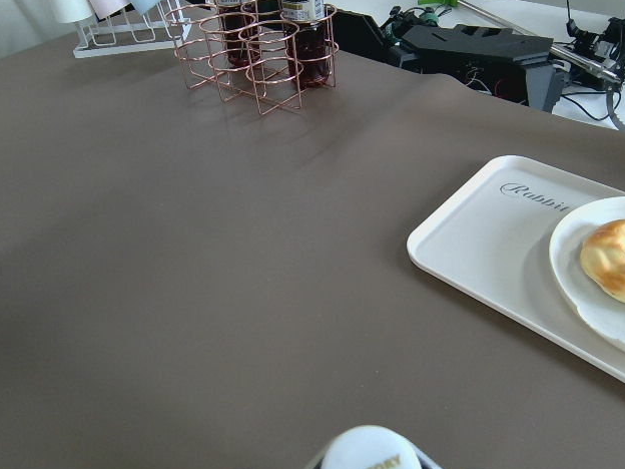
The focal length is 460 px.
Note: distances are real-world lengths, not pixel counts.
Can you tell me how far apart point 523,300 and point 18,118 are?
826 mm

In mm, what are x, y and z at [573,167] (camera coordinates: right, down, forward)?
(313, -80, 552)

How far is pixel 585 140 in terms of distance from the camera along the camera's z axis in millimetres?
589

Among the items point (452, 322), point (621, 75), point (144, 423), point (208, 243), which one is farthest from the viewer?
point (621, 75)

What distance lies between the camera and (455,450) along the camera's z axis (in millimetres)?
336

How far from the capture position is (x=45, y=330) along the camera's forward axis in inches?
17.90

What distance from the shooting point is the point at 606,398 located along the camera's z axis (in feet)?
1.152

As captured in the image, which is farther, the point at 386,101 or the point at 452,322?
the point at 386,101

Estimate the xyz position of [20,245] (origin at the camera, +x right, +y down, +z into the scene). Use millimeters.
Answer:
(-346, 12, 551)

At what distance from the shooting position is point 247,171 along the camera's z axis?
613 millimetres

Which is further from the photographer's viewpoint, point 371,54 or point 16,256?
point 371,54

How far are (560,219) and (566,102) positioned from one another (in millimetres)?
475

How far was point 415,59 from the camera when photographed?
0.794 m

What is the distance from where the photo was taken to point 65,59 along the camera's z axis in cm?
96.9

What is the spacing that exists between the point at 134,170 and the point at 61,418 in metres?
0.351

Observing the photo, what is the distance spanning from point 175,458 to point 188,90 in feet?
2.055

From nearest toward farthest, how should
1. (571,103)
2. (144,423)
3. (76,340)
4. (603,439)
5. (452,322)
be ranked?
(603,439)
(144,423)
(452,322)
(76,340)
(571,103)

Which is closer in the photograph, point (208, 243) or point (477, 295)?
point (477, 295)

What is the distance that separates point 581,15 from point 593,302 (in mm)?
1029

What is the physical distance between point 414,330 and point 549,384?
0.113 metres

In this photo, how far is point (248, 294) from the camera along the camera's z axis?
461 millimetres

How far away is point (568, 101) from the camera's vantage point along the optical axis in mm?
855

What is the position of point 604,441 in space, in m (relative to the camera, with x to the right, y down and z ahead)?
(0.210, 0.149, 0.329)
